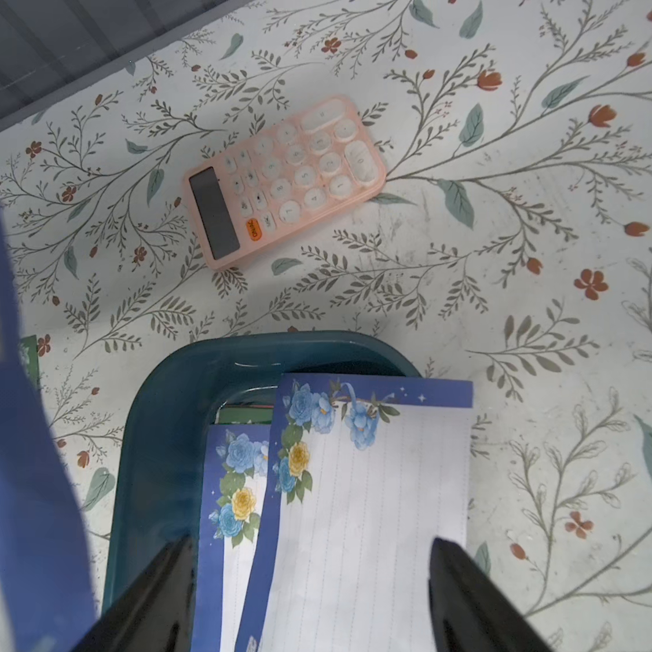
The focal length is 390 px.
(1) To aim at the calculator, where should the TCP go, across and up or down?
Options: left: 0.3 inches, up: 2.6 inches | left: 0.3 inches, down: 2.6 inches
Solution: left: 0.3 inches, up: 2.6 inches
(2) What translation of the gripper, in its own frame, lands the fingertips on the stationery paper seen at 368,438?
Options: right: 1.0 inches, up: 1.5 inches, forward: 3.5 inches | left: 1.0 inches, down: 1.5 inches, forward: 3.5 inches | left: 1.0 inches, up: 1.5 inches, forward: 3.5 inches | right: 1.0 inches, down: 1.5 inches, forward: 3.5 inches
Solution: right: 1.0 inches, down: 1.5 inches, forward: 3.5 inches
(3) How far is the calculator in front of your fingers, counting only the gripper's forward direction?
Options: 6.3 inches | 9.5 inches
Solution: 9.5 inches
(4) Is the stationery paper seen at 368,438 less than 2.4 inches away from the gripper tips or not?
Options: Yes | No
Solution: No
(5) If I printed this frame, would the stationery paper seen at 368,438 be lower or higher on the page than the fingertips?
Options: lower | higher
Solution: higher
